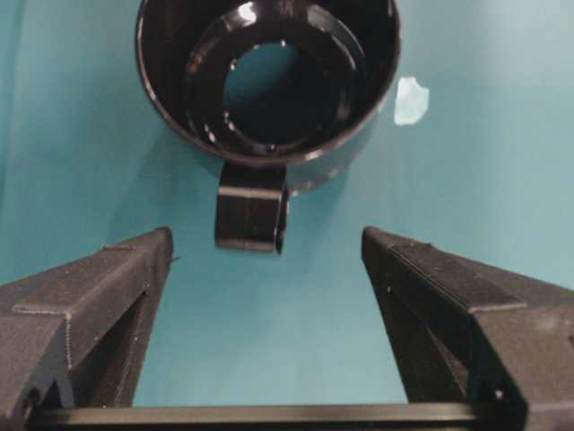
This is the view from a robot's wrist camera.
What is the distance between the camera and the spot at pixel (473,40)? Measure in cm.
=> About 20.9 cm from the camera.
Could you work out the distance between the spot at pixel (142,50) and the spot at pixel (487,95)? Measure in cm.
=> That's roughly 12.3 cm.
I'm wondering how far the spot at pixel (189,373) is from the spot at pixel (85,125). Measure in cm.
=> 9.9 cm
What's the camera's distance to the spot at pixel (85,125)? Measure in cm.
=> About 21.4 cm from the camera.
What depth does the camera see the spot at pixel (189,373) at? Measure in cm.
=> 19.7 cm, roughly.
